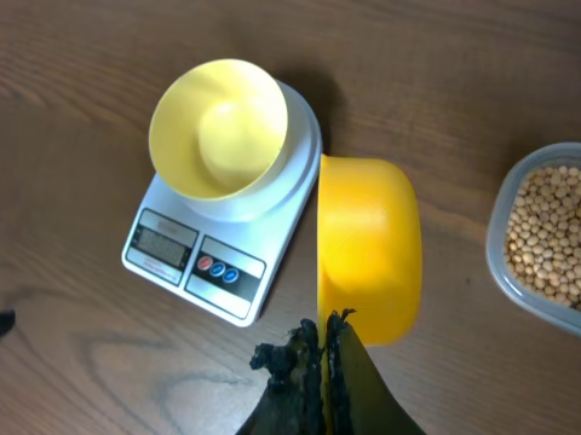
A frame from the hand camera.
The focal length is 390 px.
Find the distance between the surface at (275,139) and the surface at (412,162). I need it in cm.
12.4
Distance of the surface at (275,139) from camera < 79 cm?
Yes
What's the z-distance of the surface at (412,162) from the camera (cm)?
34.9
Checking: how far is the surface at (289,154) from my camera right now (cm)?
33.6
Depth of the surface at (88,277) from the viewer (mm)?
418
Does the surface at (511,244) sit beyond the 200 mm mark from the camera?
Yes
